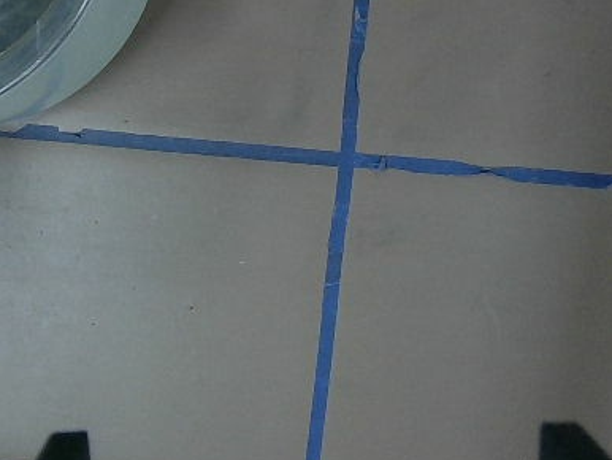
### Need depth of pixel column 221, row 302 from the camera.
49.6 cm

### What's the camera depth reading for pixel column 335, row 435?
51.9 cm

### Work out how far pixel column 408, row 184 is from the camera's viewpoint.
48.7 cm

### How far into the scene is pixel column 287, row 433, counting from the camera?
51.7 cm

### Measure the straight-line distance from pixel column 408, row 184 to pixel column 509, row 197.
6.7 cm

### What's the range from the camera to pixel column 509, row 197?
49.3 cm

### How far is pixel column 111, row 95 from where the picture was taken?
46.6 cm

